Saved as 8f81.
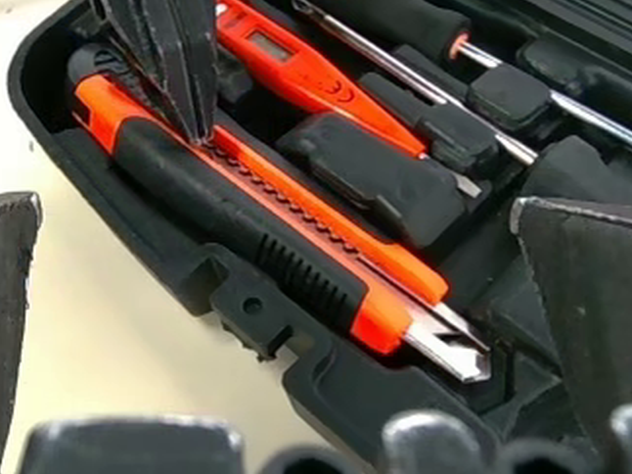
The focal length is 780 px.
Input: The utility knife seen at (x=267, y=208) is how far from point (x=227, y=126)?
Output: about 33 millimeters
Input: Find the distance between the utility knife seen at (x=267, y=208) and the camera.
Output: about 207 millimeters
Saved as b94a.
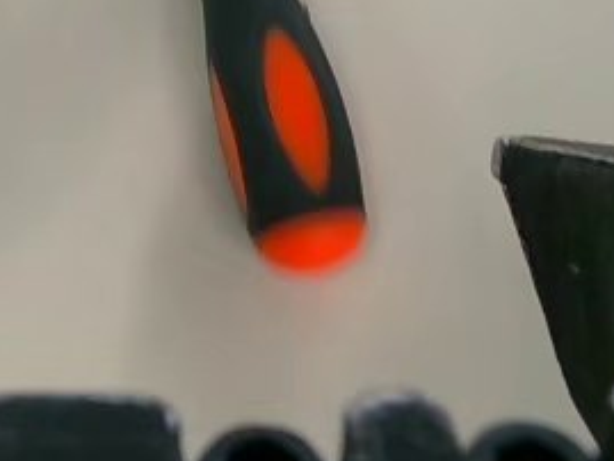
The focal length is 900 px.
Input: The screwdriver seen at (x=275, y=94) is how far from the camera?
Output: about 180 millimeters
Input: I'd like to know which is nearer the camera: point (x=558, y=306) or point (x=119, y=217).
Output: point (x=558, y=306)
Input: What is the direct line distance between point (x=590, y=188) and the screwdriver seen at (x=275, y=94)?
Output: about 98 millimeters
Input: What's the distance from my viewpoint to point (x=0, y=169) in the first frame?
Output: about 247 millimeters
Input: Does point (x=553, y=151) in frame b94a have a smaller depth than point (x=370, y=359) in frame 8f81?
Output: yes
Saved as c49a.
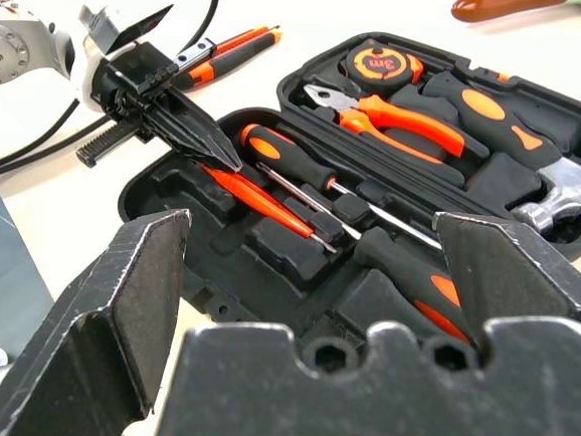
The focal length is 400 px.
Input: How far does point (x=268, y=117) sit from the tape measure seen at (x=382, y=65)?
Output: about 111 millimeters
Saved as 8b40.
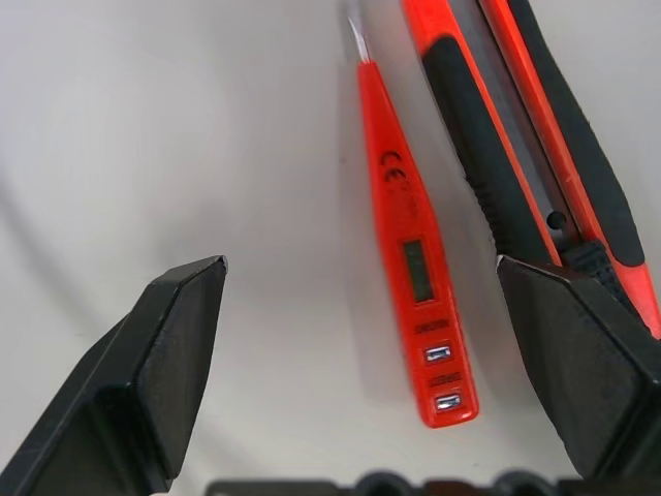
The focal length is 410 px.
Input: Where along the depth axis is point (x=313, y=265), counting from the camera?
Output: about 118 millimeters
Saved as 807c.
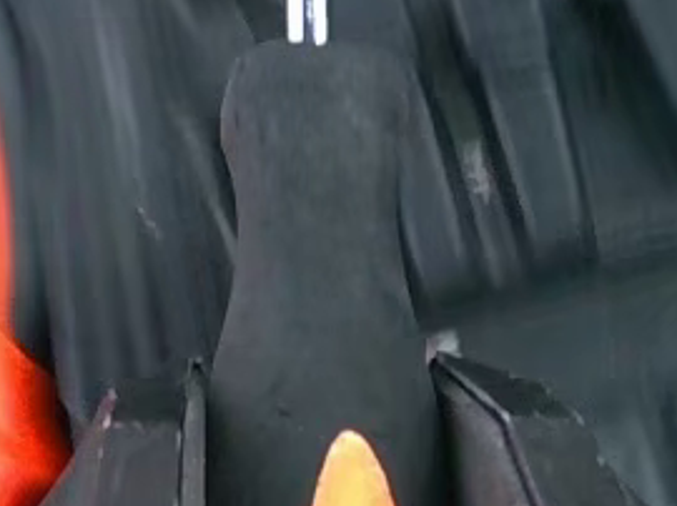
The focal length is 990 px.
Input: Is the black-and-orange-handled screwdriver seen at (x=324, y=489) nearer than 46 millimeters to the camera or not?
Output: no
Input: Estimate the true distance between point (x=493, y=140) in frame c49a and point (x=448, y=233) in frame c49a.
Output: about 212 millimeters
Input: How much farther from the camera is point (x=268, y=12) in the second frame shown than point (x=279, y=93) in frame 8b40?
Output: 72 millimeters
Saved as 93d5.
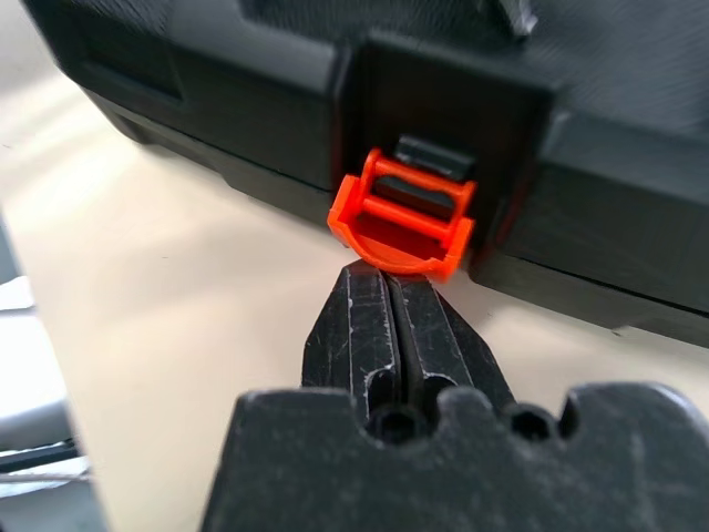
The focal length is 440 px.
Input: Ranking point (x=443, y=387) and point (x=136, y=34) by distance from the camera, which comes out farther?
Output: point (x=136, y=34)
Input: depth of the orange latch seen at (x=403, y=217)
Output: about 94 millimeters
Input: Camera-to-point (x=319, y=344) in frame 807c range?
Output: about 85 millimeters
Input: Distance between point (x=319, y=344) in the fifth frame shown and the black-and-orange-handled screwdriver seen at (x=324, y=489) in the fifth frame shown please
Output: about 13 millimeters
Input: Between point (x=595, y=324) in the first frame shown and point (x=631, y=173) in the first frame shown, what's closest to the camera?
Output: point (x=595, y=324) in the first frame shown
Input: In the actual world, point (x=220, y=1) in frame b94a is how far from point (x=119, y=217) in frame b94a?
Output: about 50 millimeters
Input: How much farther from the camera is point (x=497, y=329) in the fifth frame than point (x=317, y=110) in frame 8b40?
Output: 22 millimeters
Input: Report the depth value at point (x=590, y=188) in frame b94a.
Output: about 91 millimeters
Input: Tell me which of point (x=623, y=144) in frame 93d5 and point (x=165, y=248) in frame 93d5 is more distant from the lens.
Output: point (x=165, y=248) in frame 93d5
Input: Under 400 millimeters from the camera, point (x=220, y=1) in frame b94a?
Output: yes
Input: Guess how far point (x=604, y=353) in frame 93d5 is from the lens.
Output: about 113 millimeters
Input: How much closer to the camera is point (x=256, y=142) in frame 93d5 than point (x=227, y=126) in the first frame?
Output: 119 millimeters
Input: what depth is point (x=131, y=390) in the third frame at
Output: about 67 millimeters
